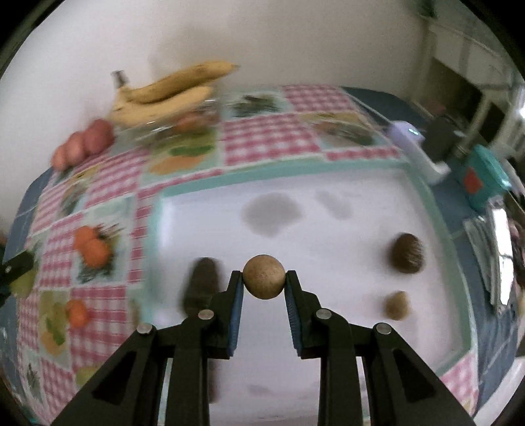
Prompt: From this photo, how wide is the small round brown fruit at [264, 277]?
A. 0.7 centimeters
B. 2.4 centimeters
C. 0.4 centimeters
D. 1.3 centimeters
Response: B.

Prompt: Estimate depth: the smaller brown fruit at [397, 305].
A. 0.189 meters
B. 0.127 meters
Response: B.

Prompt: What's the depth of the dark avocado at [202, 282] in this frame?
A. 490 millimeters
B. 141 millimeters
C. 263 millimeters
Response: B.

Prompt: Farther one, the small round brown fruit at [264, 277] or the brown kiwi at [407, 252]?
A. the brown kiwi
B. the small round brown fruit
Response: A.

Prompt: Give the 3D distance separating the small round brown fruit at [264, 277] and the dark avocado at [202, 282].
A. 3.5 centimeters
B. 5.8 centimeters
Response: B.

